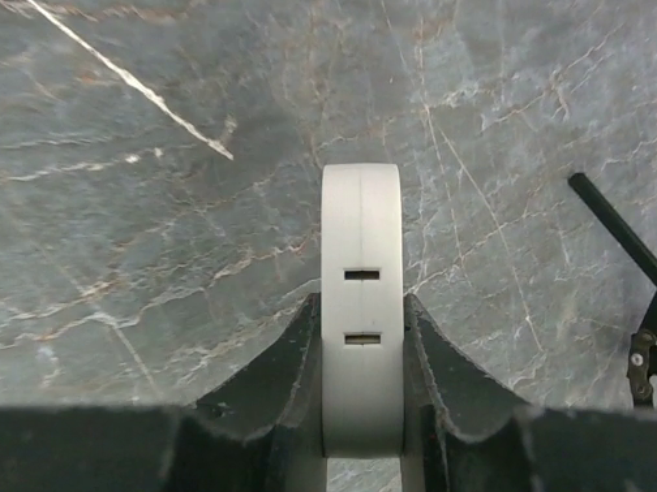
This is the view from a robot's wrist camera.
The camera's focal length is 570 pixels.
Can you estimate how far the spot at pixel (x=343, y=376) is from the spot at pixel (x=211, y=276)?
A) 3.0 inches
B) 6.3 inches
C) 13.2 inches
A) 3.0 inches
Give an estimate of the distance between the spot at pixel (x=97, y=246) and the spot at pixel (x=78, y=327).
0.9 inches.
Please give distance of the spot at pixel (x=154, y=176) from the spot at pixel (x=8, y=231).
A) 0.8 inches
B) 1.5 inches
B) 1.5 inches
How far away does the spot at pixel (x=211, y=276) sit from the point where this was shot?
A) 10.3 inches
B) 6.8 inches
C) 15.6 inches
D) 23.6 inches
B) 6.8 inches
